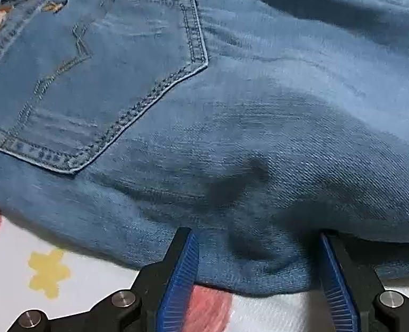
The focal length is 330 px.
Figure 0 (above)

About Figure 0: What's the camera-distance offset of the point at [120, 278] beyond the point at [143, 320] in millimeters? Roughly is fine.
The point at [120, 278] sits 73 mm further back.
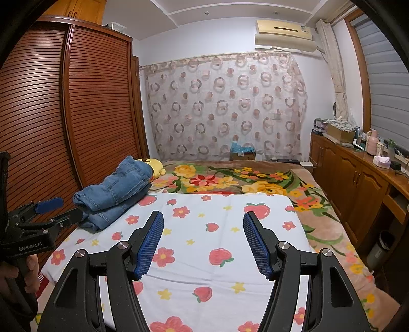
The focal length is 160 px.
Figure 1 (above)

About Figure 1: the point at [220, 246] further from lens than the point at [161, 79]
no
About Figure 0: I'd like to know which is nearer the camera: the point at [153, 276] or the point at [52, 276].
The point at [153, 276], I think.
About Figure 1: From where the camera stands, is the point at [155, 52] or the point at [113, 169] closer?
The point at [113, 169] is closer.
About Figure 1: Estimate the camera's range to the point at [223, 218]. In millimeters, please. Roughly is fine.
About 432 mm from the camera.
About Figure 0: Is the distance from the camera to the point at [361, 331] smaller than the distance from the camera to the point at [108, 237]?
yes
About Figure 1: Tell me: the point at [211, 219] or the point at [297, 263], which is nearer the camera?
That's the point at [297, 263].
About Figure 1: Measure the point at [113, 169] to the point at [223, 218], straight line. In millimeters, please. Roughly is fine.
Close to 1051 mm.
